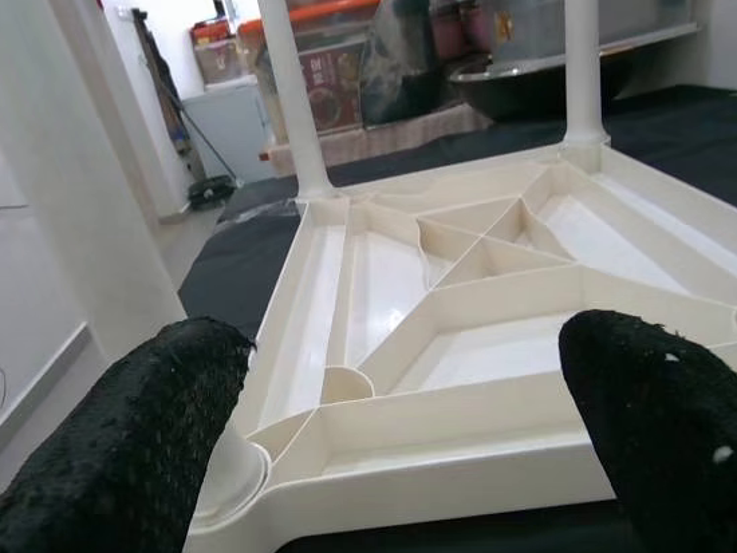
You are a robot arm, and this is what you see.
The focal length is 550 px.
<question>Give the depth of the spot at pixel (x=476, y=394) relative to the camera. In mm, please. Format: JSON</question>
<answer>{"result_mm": 221}</answer>
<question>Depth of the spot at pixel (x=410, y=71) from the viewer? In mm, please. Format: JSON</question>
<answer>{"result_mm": 1151}</answer>
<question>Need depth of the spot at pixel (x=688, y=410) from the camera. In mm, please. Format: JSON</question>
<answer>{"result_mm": 69}</answer>
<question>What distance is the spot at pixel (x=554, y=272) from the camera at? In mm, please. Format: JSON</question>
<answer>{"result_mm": 302}</answer>
